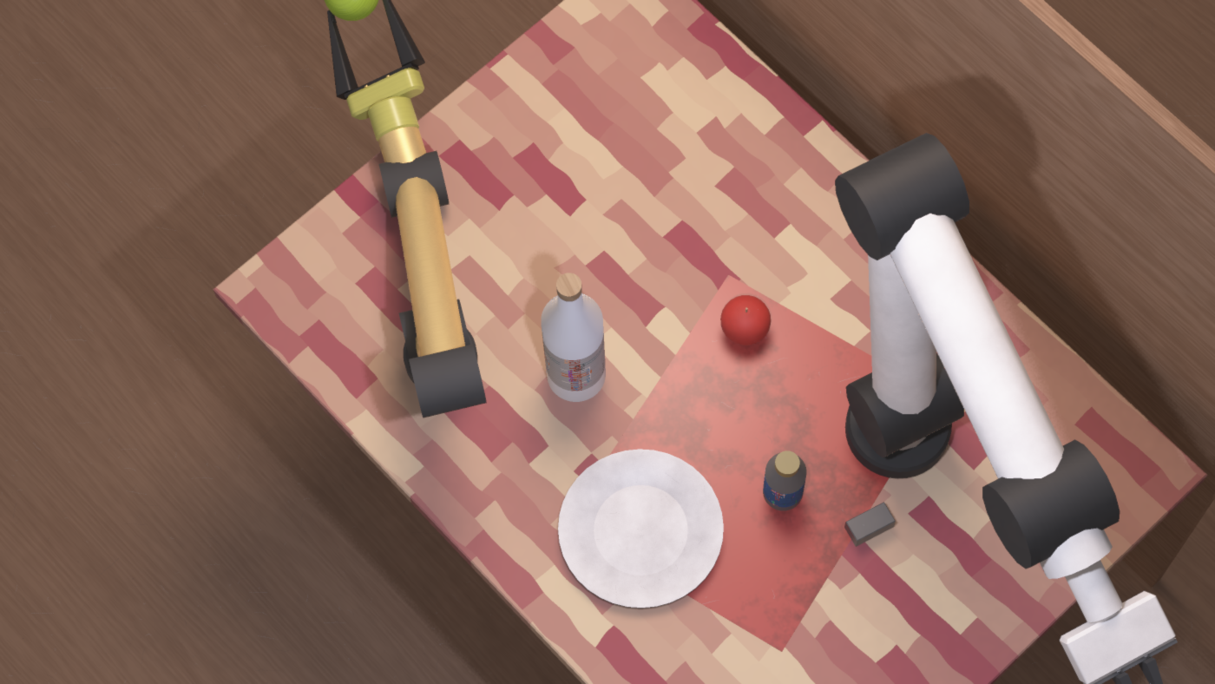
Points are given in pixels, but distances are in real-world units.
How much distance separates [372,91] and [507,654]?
36.26 inches

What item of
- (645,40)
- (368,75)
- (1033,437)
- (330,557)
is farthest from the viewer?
(368,75)

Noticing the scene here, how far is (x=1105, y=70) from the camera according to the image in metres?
2.824

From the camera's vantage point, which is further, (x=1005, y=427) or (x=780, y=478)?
(x=780, y=478)

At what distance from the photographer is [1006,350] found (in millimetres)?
2720

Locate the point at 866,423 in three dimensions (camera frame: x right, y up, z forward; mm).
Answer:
(319, -100, 3137)

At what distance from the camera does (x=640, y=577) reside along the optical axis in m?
3.172

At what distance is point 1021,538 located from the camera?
269.4 centimetres

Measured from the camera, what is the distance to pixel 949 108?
3.202 metres

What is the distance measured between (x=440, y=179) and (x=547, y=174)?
15.9 centimetres

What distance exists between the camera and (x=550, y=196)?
3.370m

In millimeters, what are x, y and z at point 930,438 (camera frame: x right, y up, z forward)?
(407, -122, 3200)

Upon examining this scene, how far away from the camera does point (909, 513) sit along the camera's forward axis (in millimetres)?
3202

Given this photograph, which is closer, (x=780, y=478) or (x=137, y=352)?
(x=780, y=478)

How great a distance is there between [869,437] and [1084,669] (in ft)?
1.706

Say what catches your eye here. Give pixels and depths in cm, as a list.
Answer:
- block (870, 524): 317.0 cm

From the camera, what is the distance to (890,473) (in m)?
3.199

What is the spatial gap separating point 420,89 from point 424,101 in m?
0.783
